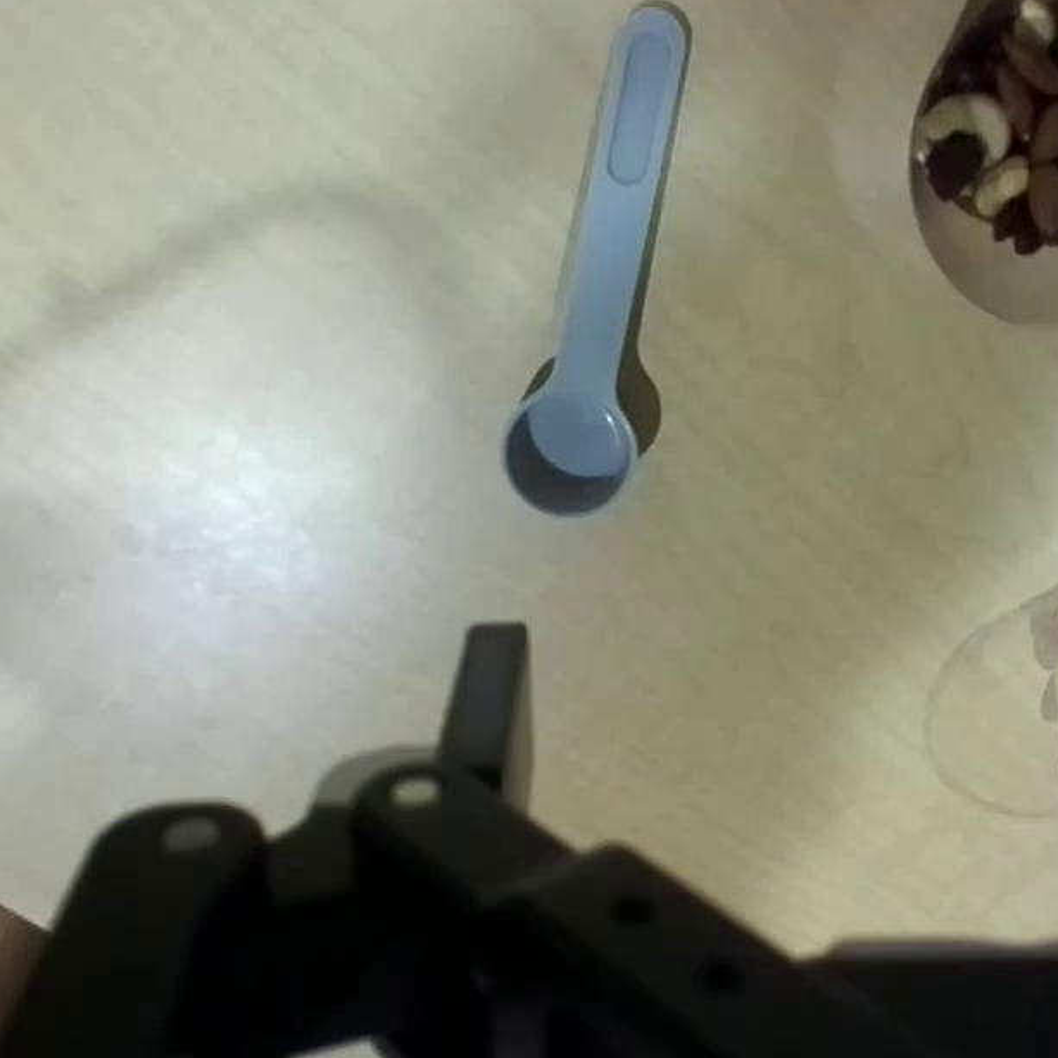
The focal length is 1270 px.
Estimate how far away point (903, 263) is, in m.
0.38
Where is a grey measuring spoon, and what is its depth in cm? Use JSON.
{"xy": [570, 440], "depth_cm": 38.8}
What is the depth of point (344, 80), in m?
0.35
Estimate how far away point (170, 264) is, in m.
0.38
